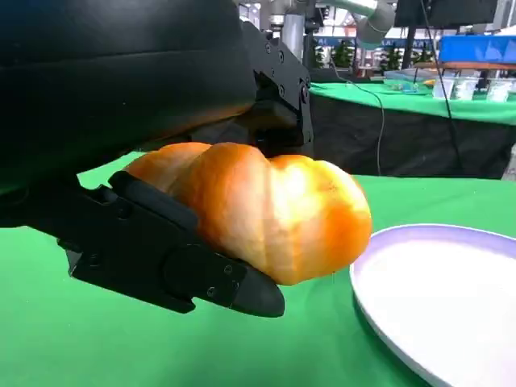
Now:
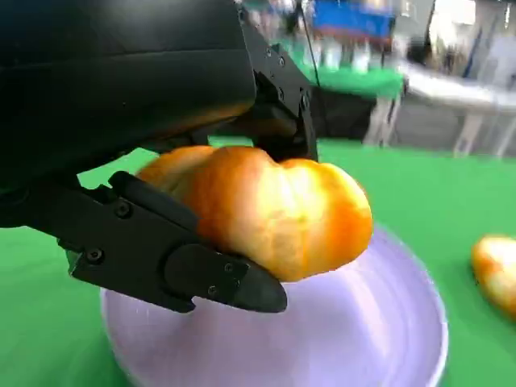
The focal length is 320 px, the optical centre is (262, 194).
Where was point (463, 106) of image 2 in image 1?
out of view
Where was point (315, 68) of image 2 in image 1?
[446, 100]
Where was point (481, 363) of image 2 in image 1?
out of view
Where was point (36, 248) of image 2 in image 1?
hidden
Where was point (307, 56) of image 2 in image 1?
[437, 90]
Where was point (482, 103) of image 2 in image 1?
out of view
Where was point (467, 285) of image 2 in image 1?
out of view
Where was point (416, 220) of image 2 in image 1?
out of view
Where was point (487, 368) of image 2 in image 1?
out of view
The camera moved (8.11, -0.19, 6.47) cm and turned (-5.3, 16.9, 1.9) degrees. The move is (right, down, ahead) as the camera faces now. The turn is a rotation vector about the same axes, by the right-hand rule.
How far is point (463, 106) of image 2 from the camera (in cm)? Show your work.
Match in image 1: out of view, so can't triangulate
Estimated depth ~ 104.5 cm
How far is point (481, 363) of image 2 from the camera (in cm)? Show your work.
Match in image 1: out of view, so can't triangulate
Estimated depth ~ 17.6 cm
